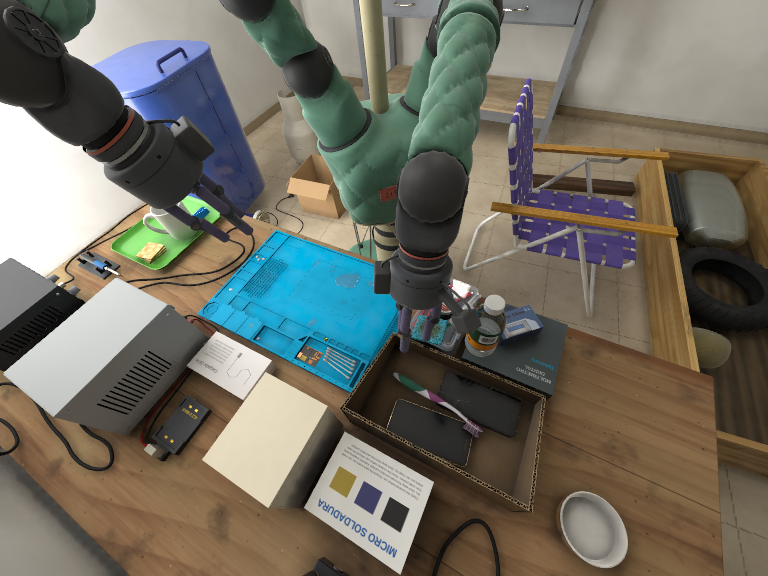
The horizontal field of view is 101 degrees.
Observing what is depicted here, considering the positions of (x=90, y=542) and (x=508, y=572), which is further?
(x=90, y=542)

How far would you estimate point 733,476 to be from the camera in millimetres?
1086

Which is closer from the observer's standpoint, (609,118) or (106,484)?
(106,484)

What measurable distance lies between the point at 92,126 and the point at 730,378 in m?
1.96

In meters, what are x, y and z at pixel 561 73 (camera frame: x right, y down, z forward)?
(1.033, -1.249, 1.833)

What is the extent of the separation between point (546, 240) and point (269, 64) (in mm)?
2759

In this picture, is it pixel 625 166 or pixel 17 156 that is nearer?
pixel 17 156

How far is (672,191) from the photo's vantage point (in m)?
1.68

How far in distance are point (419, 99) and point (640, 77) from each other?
226.9 cm

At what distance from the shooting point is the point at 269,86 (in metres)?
2.75

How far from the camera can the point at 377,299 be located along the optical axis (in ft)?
2.38

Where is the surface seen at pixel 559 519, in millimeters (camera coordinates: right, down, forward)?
(254, 335, 456)

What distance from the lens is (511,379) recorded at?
22.06 inches

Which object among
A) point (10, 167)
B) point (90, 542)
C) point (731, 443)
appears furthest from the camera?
point (10, 167)

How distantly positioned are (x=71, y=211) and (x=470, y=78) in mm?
2434

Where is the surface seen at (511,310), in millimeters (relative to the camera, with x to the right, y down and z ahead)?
(243, 43, 600)

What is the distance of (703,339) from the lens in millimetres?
1199

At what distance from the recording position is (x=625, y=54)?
81.24 inches

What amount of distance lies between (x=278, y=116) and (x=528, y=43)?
2093 millimetres

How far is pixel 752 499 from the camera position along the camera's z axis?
1047 mm

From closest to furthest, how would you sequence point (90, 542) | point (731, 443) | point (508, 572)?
1. point (508, 572)
2. point (90, 542)
3. point (731, 443)

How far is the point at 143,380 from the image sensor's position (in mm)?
585

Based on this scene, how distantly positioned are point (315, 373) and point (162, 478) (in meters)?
0.31
